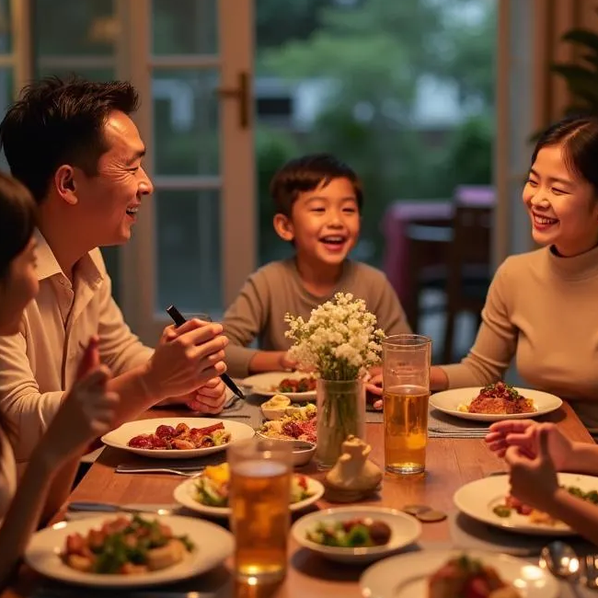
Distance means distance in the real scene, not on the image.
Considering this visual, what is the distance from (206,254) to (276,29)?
6.00 m

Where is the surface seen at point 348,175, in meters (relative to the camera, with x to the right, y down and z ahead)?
(0.12, -0.30, 3.05)

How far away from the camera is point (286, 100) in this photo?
10.3m

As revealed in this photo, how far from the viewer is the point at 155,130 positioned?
4.83 meters

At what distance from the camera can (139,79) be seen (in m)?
4.78

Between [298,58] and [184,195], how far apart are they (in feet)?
17.4

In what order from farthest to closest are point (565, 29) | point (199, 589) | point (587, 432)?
point (565, 29)
point (587, 432)
point (199, 589)

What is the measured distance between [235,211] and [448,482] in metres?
2.97

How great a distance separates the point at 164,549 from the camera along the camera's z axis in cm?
156

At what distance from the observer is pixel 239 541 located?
61.6 inches

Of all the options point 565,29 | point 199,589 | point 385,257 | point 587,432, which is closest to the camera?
point 199,589

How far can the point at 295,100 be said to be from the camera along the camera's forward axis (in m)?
10.3

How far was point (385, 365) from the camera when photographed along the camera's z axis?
6.73ft

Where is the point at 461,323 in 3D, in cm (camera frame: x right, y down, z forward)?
(93, 14, 727)

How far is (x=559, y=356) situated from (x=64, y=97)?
1089 millimetres

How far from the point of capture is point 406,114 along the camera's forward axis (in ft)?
31.6

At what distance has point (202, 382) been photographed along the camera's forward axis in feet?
6.87

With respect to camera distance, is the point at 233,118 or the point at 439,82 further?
the point at 439,82

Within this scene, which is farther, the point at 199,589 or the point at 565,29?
the point at 565,29

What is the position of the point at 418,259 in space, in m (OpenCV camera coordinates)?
(0.57, -0.19, 6.06)

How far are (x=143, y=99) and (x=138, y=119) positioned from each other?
3.0 inches

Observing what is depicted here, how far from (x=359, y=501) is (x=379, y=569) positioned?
0.35 metres

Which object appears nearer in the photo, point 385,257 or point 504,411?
point 504,411
